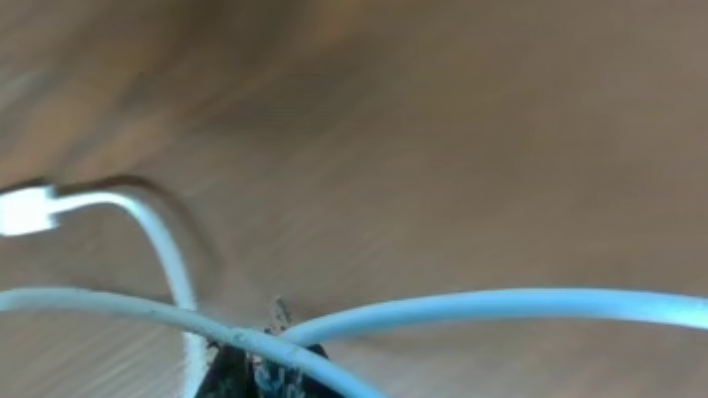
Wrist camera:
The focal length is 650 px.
sensor-to-point 619,126 distance:
225 mm.
point 82,385 observed depth:
205 mm.
point 563,48 camera distance:
224 mm.
straight-line distance point 619,126 to point 563,48:
31 mm.
depth of point 215,259:
210 mm.
